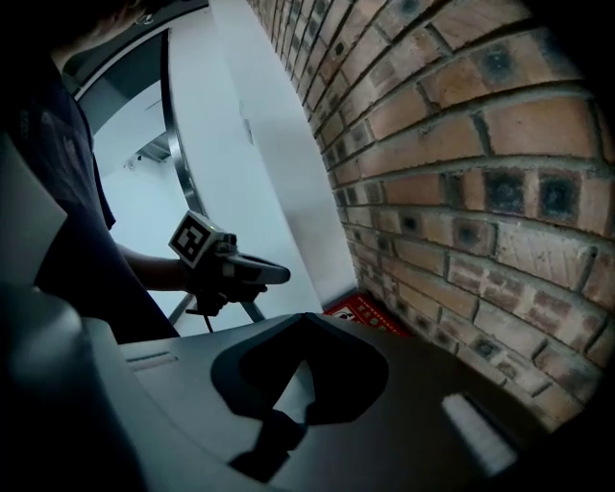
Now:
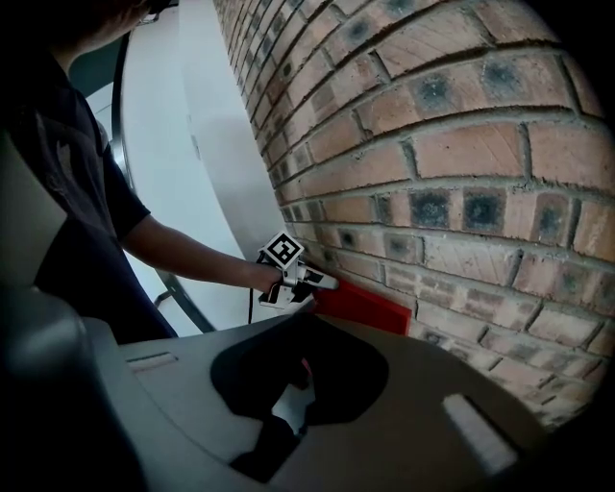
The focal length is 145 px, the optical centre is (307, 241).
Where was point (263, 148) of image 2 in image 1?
[317, 130]
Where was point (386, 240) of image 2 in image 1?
[456, 226]
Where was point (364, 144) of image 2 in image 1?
[432, 118]
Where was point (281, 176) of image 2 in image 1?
[336, 157]
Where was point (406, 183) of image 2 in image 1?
[480, 160]
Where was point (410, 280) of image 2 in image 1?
[476, 275]
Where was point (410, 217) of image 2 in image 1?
[485, 199]
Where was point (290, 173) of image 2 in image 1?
[347, 153]
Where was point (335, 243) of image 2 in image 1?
[394, 229]
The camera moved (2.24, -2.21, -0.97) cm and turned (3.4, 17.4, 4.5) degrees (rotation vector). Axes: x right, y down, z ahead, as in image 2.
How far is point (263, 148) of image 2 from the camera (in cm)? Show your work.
In image 1: (317, 130)
Lens distortion: too large to triangulate
Depth ~ 39.2 cm
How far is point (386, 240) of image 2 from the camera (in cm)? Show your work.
In image 1: (456, 226)
Lens distortion: too large to triangulate
Depth ~ 21.0 cm
